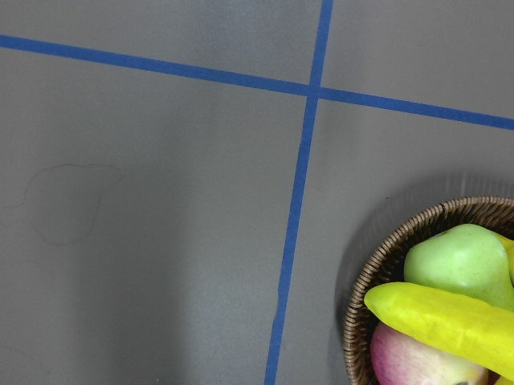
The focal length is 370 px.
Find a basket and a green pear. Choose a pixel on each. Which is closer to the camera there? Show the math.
Basket: at (491, 212), depth ≈ 30.7 cm
Green pear: at (463, 261), depth ≈ 26.8 cm
Comparison: 26.8 < 30.7
Answer: green pear
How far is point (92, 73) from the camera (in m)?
0.309
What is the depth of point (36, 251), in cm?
31.3
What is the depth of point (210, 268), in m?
0.326
